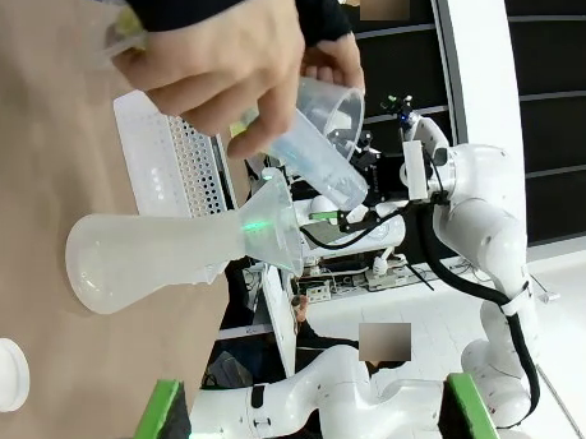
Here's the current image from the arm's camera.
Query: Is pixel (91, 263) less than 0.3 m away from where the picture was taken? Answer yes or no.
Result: no
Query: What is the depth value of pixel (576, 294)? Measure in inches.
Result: 155.8
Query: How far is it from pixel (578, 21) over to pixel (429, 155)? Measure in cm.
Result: 448.3
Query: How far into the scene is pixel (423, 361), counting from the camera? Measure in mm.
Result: 3737
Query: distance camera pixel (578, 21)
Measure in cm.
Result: 368.8
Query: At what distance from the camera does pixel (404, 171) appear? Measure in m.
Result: 0.606
